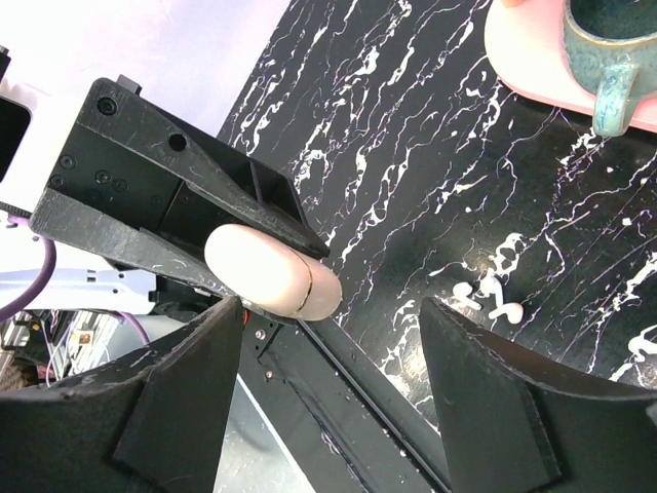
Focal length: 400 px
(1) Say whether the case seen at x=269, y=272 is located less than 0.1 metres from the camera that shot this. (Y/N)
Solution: N
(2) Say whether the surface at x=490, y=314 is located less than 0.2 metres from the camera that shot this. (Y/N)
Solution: N
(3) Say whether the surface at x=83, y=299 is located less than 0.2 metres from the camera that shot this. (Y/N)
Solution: N
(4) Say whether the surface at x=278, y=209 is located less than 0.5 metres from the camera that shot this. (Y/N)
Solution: Y
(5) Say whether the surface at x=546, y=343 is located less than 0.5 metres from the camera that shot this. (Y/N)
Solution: Y
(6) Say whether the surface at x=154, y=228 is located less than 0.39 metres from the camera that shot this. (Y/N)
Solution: Y
